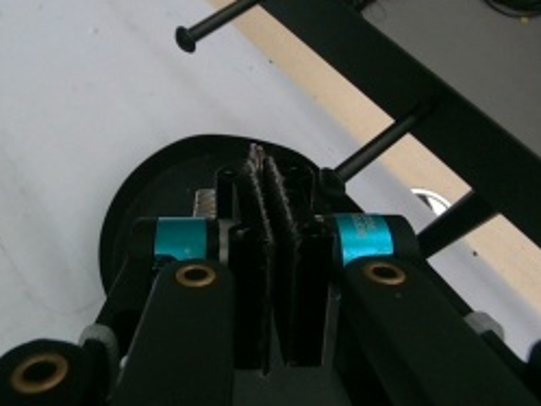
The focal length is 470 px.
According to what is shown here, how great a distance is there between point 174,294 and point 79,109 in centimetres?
31.6

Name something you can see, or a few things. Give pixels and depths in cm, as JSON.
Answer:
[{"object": "bar", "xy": [446, 107], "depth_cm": 13.6}]

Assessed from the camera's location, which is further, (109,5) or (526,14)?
(526,14)

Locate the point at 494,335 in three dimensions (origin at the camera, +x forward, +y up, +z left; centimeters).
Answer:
(7.4, -1.9, -3.2)

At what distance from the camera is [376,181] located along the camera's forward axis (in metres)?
0.339

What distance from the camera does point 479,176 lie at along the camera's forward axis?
14.4 centimetres

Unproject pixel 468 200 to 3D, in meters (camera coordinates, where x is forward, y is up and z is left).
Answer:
(0.177, 0.001, -0.069)

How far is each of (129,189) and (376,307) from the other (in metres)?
0.261

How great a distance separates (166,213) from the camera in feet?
1.039

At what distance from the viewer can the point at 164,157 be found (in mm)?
310

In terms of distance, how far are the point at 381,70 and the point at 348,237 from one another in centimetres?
7.8

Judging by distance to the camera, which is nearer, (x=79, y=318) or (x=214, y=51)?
(x=79, y=318)

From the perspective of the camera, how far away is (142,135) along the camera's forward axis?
337 mm

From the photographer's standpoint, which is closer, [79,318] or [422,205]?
[79,318]

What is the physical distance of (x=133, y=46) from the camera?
366mm

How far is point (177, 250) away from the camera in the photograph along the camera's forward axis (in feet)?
0.279

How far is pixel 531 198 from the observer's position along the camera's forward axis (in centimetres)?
13.5

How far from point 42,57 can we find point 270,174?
13.14 inches
